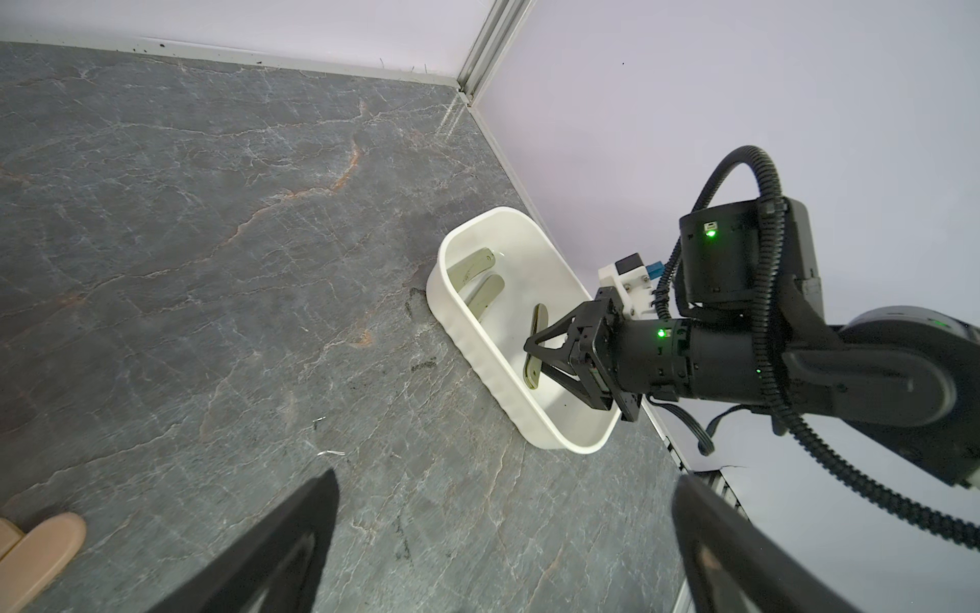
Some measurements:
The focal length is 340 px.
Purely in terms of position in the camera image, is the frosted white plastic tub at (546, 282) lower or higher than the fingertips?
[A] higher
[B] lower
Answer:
A
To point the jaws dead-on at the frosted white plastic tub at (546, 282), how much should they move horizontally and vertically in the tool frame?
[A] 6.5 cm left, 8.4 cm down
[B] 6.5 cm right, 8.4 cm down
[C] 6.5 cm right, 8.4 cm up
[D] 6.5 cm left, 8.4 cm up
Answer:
B
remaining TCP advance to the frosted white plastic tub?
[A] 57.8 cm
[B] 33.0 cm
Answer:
B
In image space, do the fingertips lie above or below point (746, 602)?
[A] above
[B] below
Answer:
A
